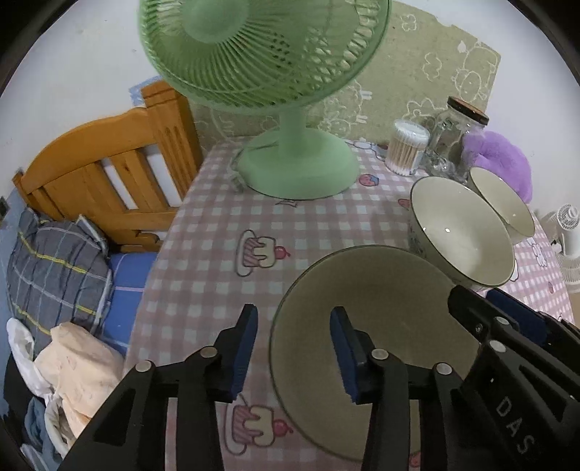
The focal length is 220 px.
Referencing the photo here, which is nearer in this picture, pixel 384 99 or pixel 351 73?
pixel 351 73

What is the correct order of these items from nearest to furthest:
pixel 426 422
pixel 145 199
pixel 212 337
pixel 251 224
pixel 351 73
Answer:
1. pixel 426 422
2. pixel 351 73
3. pixel 212 337
4. pixel 251 224
5. pixel 145 199

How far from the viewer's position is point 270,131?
32.0 centimetres

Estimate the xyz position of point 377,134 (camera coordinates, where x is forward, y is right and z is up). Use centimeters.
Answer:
(34.3, 15.5, 21.7)

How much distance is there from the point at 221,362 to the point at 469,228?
254 millimetres

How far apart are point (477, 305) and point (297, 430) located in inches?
4.11

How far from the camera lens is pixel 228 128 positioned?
350mm

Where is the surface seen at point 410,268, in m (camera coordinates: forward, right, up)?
(0.130, 0.076, -0.010)

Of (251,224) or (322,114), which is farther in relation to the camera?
(322,114)

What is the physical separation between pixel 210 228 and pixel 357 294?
172 millimetres

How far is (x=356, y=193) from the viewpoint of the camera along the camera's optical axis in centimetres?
26.7

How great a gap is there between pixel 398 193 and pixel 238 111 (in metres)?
0.22

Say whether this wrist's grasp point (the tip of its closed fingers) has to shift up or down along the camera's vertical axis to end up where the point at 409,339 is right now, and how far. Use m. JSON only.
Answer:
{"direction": "down", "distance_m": 0.026}

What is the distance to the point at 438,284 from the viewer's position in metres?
0.12

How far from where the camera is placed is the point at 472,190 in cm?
19.1

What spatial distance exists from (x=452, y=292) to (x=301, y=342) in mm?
92

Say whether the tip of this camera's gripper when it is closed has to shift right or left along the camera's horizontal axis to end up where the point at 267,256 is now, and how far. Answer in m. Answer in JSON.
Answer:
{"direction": "left", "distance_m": 0.024}

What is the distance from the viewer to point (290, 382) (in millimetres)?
94

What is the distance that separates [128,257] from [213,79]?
0.65 m

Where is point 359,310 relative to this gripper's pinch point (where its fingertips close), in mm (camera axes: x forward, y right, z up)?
(8, 44, -3)

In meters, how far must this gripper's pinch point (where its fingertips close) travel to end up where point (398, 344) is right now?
0.08

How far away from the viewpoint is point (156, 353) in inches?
6.10

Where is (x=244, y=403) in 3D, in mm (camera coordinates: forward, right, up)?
(138, -36, -114)

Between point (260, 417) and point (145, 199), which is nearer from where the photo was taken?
point (260, 417)

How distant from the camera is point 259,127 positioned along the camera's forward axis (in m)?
0.35

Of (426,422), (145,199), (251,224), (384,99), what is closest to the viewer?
(426,422)

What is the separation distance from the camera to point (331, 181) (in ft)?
0.85
